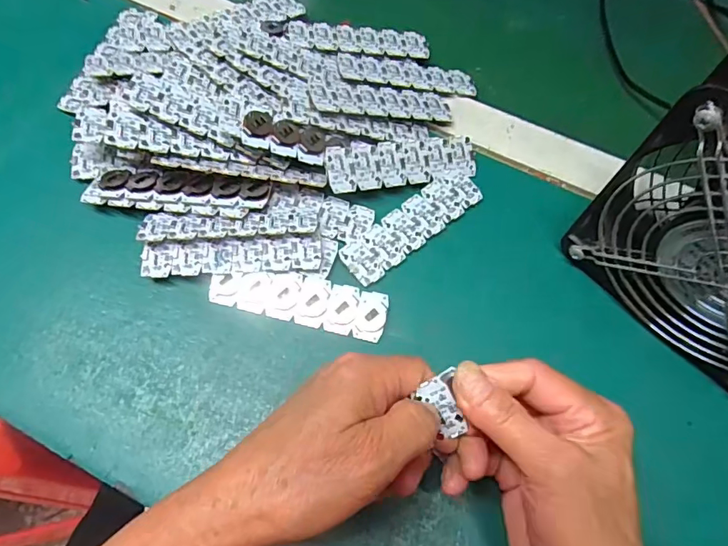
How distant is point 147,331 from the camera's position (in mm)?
289

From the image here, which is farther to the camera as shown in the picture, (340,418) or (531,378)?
(531,378)

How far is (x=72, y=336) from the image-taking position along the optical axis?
0.935ft

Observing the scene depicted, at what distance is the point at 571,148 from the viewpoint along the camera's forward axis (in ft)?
1.177

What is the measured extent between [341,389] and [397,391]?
2.9 centimetres

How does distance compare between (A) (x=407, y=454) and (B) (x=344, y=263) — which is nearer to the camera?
(A) (x=407, y=454)

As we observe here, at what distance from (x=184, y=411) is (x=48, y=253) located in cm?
13.8

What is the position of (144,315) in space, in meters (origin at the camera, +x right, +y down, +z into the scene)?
(-0.131, 0.025, 0.294)

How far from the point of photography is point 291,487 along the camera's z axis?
0.591 feet

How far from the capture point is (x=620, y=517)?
0.191 metres

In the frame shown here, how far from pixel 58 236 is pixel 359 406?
239 millimetres

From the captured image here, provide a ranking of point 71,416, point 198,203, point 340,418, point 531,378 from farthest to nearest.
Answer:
point 198,203 > point 71,416 > point 531,378 > point 340,418

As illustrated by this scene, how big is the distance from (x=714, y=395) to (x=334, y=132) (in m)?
0.284

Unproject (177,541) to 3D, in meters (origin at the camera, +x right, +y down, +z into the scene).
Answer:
(-0.067, 0.096, 0.177)

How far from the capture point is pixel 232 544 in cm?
17.7

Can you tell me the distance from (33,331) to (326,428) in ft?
0.671

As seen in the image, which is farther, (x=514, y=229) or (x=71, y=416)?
(x=514, y=229)

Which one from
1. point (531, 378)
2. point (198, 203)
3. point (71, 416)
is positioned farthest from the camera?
point (198, 203)

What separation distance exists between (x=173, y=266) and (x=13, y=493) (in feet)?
1.278

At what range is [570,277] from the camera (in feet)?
1.041

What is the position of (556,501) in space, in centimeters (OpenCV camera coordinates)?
(7.4, 8.8, 19.0)

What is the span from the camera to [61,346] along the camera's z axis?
0.282m

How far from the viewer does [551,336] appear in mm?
312
